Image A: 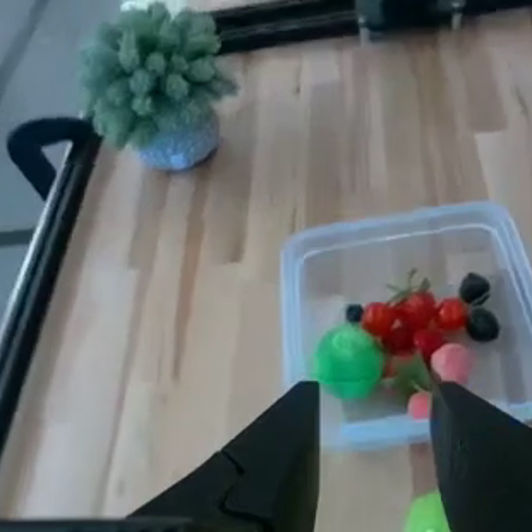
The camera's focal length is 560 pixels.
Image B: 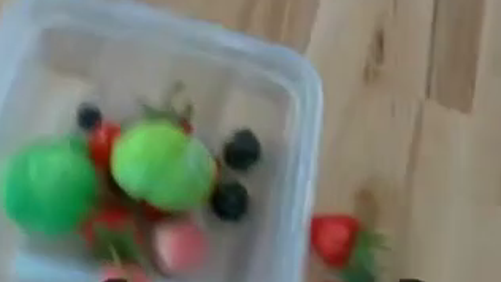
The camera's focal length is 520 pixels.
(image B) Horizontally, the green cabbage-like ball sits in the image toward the left.
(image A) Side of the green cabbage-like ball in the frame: right.
